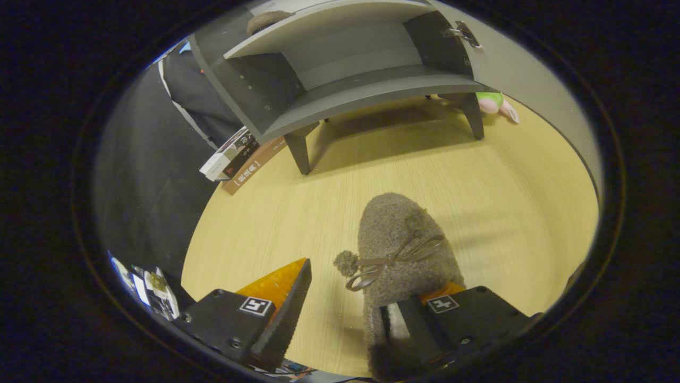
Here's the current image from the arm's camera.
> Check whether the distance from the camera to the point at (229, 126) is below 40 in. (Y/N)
Y
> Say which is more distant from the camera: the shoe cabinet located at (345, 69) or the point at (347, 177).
Looks like the shoe cabinet located at (345, 69).
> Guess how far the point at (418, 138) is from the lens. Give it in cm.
The camera is 33.2 cm from the point at (418, 138).
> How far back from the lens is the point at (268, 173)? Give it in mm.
It's roughly 462 mm from the lens.
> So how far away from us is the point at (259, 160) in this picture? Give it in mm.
Close to 495 mm.
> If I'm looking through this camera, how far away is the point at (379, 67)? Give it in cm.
Close to 35.9 cm.
